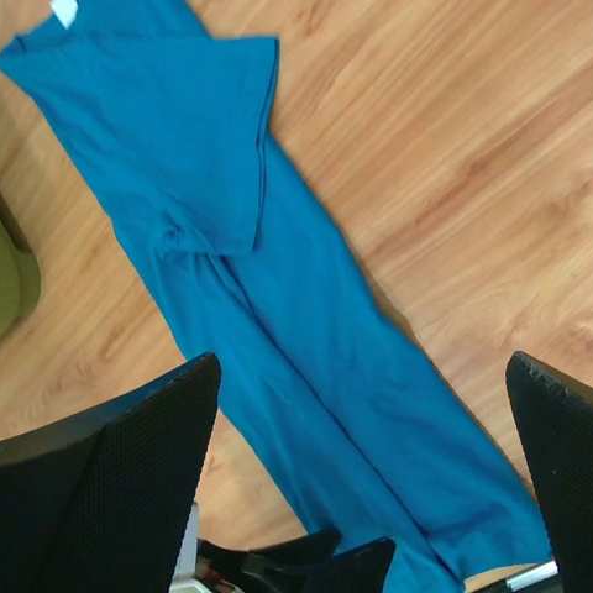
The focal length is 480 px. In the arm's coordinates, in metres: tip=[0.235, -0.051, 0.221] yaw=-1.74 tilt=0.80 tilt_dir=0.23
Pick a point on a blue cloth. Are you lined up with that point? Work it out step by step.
Blue cloth: pixel (157, 105)
Where the gripper would land, going straight down: (476, 284)
Gap right in the picture ≈ -0.269 m
Gap up in the picture ≈ 0.144 m
Picture right, in the arm's axes = (cos(yaw), sin(yaw)) = (cos(-1.74), sin(-1.74)) = (-0.168, -0.986)
Picture up, in the arm's axes = (-sin(yaw), cos(yaw)) = (0.986, -0.168)
Move = gap right * picture right + gap up * picture up = -0.269 * (-0.168, -0.986) + 0.144 * (0.986, -0.168) = (0.187, 0.241) m
New position = tip + move = (0.235, -0.051) + (0.187, 0.241) = (0.422, 0.190) m
Distance to move = sqrt(0.187^2 + 0.241^2) = 0.305 m
Lined up (within 0.02 m)? 0.305 >= 0.02, so no
